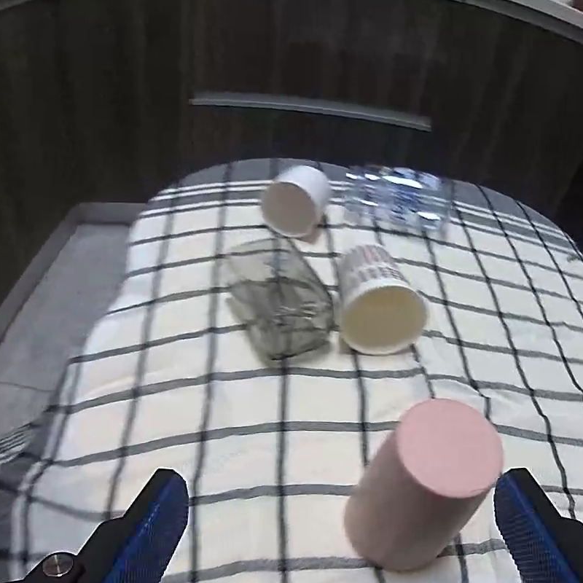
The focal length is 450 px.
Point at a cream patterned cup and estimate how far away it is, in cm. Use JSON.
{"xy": [380, 309], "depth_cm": 36.1}
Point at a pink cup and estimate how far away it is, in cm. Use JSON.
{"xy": [423, 484], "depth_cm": 19.9}
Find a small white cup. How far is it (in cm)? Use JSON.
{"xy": [294, 200], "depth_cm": 45.3}
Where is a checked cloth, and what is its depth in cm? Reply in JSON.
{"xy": [529, 326], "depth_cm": 44.8}
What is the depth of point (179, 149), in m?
1.035
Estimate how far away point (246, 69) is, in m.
0.880
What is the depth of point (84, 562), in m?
0.071
